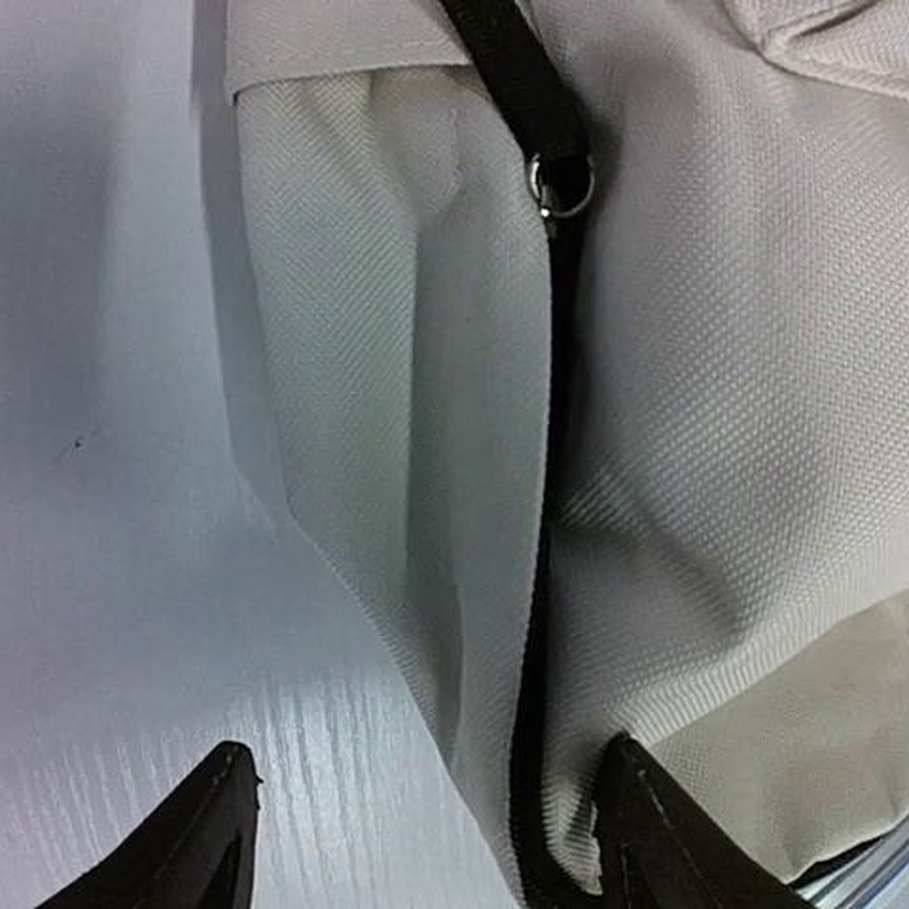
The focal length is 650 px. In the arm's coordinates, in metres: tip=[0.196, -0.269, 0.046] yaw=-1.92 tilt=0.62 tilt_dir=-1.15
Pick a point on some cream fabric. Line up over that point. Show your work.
Cream fabric: pixel (819, 425)
Going straight down, the gripper lands at: (436, 768)
Gap right in the picture ≈ 0.036 m
Gap up in the picture ≈ 0.054 m
Picture right, in the arm's axes = (cos(yaw), sin(yaw)) = (cos(-1.92), sin(-1.92)) = (-0.342, -0.940)
Picture up, in the arm's axes = (-sin(yaw), cos(yaw)) = (0.940, -0.342)
Move = gap right × picture right + gap up × picture up = 0.036 × (-0.342, -0.940) + 0.054 × (0.940, -0.342) = (0.038, -0.052) m
Goal = tip + move = (0.196, -0.269) + (0.038, -0.052) = (0.234, -0.321) m
Distance to move = √(0.038² + (-0.052)²) = 0.064 m
Lined up already (within 0.02 m)? 0.064 ≥ 0.02, so no
